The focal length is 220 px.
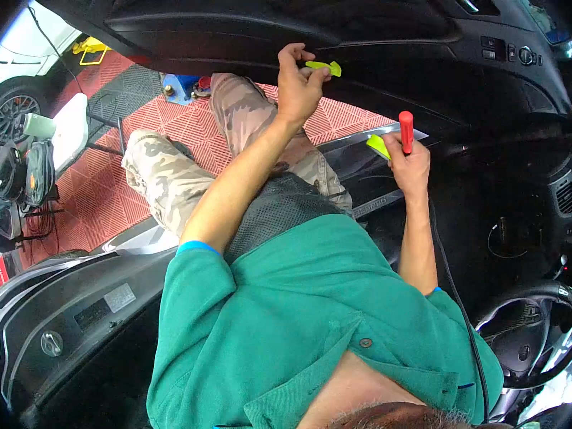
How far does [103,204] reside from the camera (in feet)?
3.045

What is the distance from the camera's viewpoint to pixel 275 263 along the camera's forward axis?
0.947 feet

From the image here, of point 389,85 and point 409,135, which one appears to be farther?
point 389,85

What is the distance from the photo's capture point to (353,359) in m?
0.160

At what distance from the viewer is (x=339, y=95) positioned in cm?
54.2

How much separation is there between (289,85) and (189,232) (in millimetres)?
267

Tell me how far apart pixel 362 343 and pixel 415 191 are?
27.4 cm

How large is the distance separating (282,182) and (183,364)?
293 millimetres

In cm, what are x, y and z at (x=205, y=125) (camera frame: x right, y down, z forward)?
(-39.2, -43.9, 96.1)

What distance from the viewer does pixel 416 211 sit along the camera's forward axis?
1.132ft

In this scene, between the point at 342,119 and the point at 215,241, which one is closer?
the point at 215,241

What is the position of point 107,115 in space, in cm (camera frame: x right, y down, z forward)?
(-107.6, -60.5, 88.5)

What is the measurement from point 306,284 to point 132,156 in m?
0.492

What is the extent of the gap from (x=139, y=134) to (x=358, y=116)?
97.8cm

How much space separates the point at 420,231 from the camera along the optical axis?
344 millimetres

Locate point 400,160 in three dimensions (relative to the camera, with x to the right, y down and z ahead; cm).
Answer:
(19.3, -9.2, 32.7)

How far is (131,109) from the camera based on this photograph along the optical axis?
90.1 centimetres

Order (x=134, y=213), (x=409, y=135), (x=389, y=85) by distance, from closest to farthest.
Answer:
(x=409, y=135), (x=389, y=85), (x=134, y=213)

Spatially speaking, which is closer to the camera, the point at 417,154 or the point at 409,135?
the point at 409,135

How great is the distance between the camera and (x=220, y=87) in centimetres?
43.8

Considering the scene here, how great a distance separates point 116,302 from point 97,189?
953 millimetres

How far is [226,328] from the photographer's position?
0.657 feet

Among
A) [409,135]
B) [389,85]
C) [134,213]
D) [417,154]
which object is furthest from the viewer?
[134,213]
